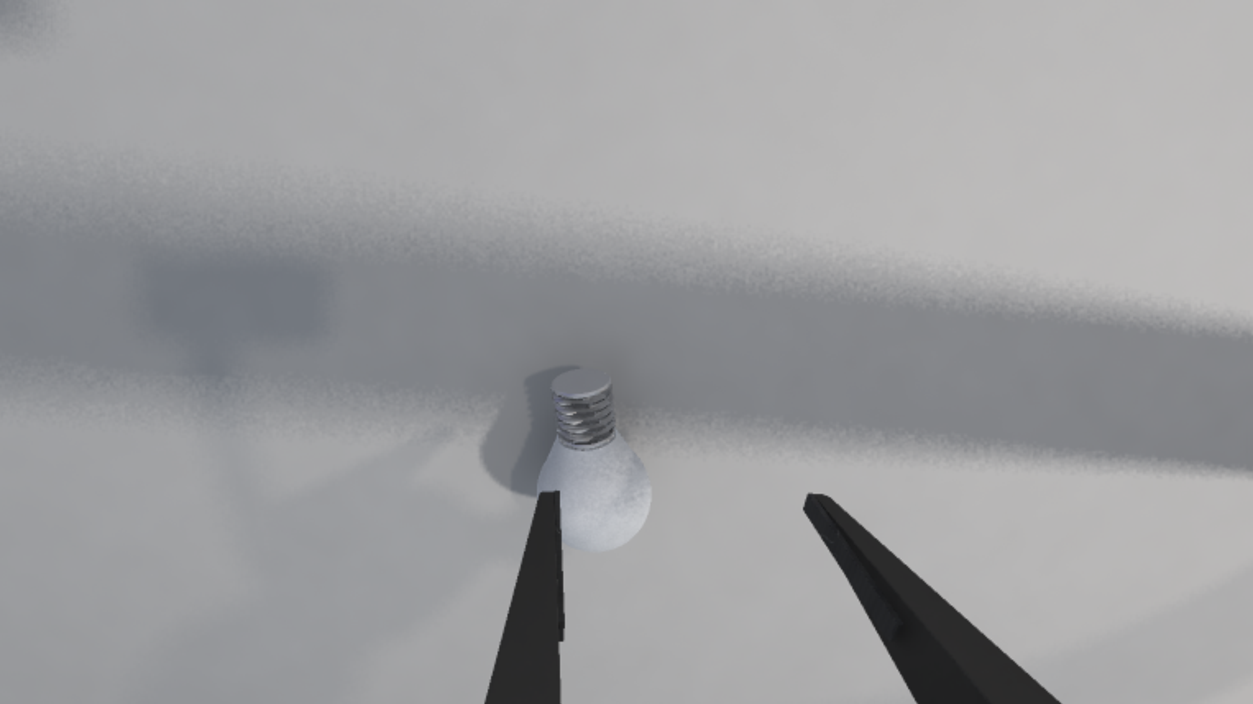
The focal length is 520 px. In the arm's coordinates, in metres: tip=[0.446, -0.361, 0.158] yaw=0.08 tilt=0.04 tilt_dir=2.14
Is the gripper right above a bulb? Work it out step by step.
Bulb: at (593, 466)
Spot straight below the gripper: (633, 357)
Error right in the image ≈ -0.019 m
Error up in the image ≈ -0.032 m
Image right, in the arm's axes = (cos(yaw), sin(yaw)) = (cos(0.08), sin(0.08)) = (0.997, 0.080)
Image up, in the arm's axes = (-sin(yaw), cos(yaw)) = (-0.080, 0.997)
Move = error right × image right + error up × image up = -0.019 × (0.997, 0.080) + (-0.032) × (-0.080, 0.997) = (-0.016, -0.033) m
Target = tip + move = (0.446, -0.361) + (-0.016, -0.033) = (0.430, -0.394) m
Distance to move = √((-0.016)² + (-0.033)²) = 0.037 m
Lined up (within 0.02 m)? 0.037 ≥ 0.02, so no
